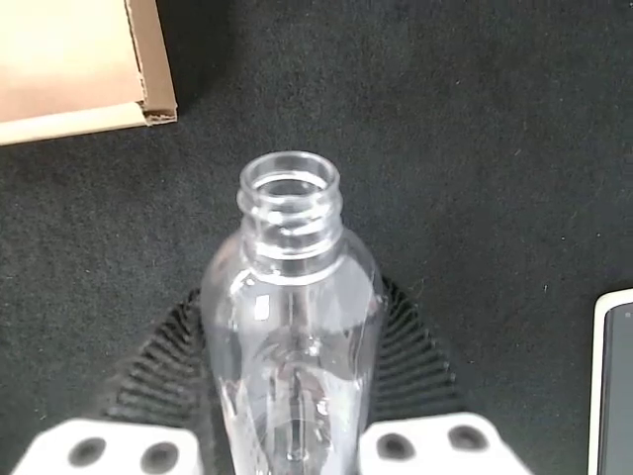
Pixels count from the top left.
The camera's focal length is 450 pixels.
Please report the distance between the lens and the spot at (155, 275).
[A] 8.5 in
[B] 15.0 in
A
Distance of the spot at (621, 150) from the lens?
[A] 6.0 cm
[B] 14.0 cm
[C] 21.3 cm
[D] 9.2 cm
C
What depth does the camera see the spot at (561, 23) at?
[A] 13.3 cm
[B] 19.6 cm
B
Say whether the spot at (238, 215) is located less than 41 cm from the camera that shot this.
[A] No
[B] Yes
B
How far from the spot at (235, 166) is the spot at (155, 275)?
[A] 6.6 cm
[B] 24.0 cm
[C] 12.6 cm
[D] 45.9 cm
A
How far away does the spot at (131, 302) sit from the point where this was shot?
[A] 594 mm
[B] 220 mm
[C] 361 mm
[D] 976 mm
B
